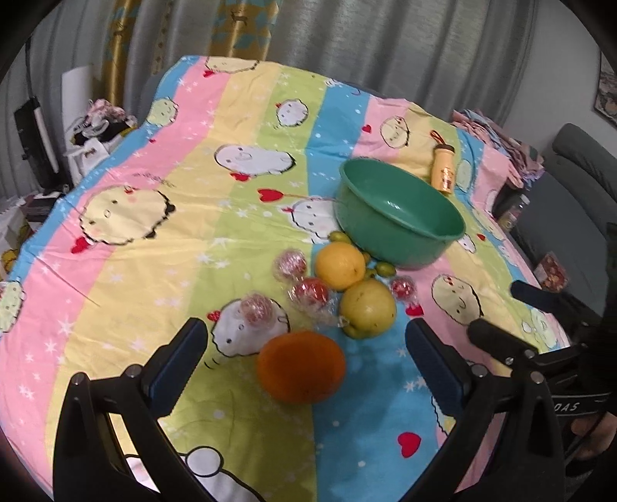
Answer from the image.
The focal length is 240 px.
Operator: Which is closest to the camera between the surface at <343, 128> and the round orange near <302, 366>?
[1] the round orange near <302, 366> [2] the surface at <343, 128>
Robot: [1] the round orange near <302, 366>
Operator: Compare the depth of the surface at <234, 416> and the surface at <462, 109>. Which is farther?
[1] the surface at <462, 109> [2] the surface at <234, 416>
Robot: [1] the surface at <462, 109>
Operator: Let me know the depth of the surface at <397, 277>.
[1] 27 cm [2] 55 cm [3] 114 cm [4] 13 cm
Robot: [1] 27 cm
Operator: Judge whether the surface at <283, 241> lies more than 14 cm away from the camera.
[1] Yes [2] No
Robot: [1] Yes
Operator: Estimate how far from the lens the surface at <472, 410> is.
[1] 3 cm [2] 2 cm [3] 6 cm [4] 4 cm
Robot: [4] 4 cm
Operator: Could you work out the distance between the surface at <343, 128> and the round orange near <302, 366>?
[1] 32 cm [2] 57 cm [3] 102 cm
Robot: [2] 57 cm
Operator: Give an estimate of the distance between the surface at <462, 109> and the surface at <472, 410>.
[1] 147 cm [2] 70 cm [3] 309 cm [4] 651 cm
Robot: [1] 147 cm
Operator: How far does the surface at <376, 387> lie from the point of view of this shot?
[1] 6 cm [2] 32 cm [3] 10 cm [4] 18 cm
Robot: [4] 18 cm
